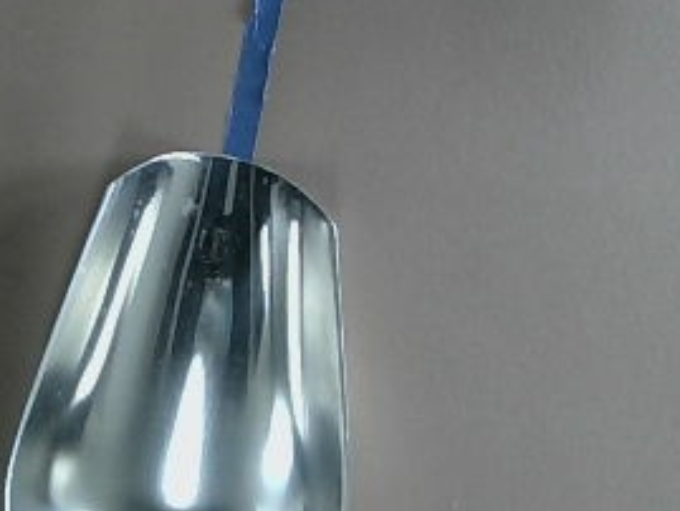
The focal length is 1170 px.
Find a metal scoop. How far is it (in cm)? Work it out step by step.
Pixel: (178, 449)
Opposite edges: (12, 450), (343, 461)
Size in the image = sqrt((343 - 12)**2 + (461 - 450)**2) = 331 px
Actual size ~ 9.7 cm
Depth = focal length * actual size / size in the image = 1170 * 9.7 / 331 = 34.3 cm
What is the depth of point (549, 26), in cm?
36.3
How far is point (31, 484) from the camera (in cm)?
33.6
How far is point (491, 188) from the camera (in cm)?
36.7
